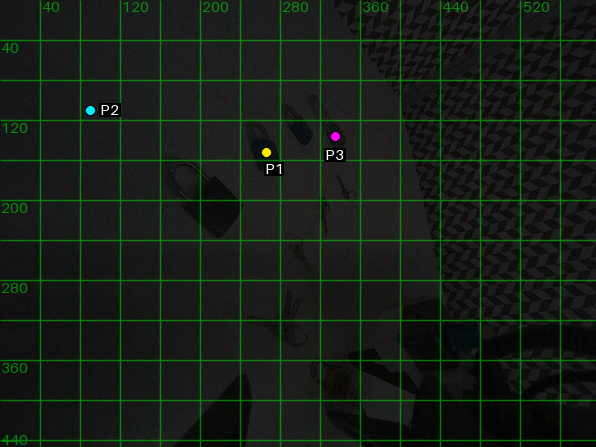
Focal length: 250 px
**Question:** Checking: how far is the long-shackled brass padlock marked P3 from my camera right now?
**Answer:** About 357 millimeters.

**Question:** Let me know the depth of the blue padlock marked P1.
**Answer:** About 243 millimeters.

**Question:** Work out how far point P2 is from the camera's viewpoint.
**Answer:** About 161 millimeters.

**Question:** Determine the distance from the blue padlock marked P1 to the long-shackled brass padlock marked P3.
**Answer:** About 151 millimeters.

